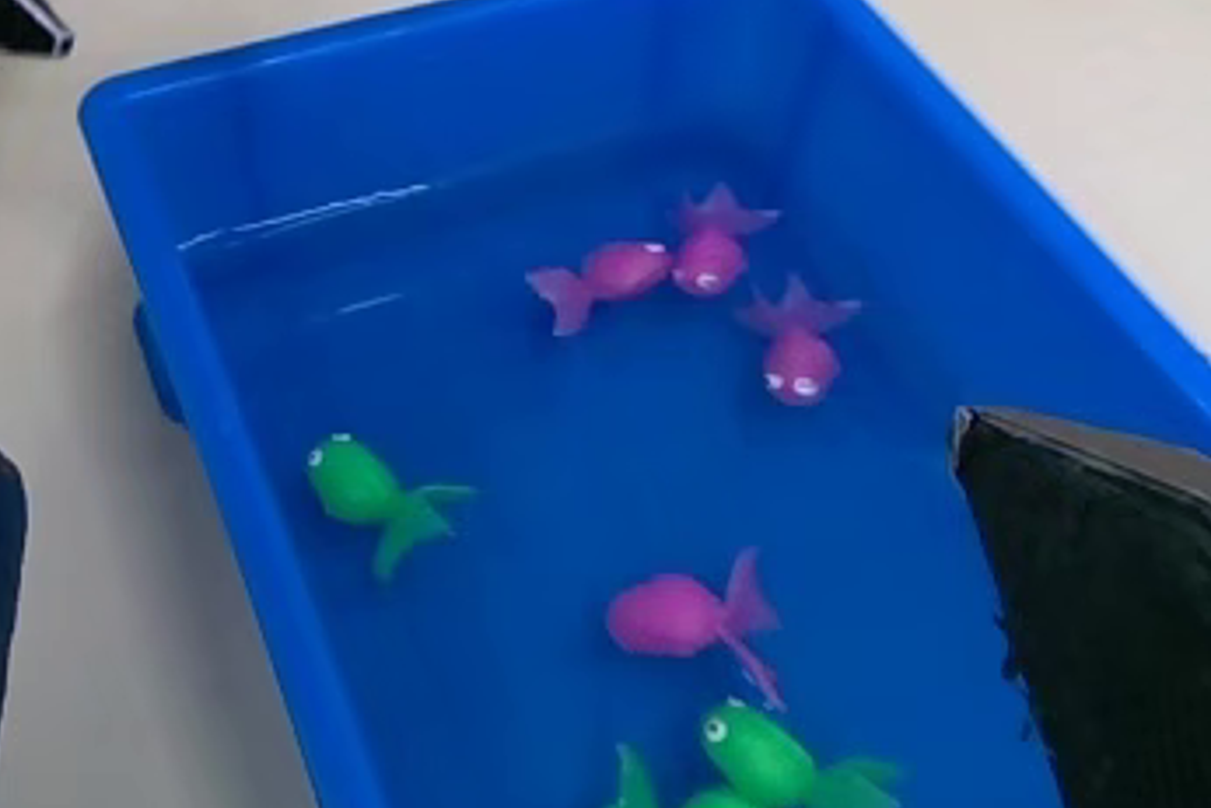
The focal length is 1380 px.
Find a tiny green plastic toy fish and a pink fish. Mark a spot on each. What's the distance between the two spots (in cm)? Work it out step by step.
Tiny green plastic toy fish: pixel (355, 487), depth ≈ 30.4 cm
Pink fish: pixel (799, 365), depth ≈ 33.1 cm
Difference in the image plane ≈ 10.9 cm
Depth difference = 33.1 − 30.4 = 2.7 cm
Straight-line distance = √(difference in the image plane² + depth difference²) = √(10.9² + 2.7²) = 11.2 cm
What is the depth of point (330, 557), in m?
0.304
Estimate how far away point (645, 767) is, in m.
0.272
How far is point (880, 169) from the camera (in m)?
0.333
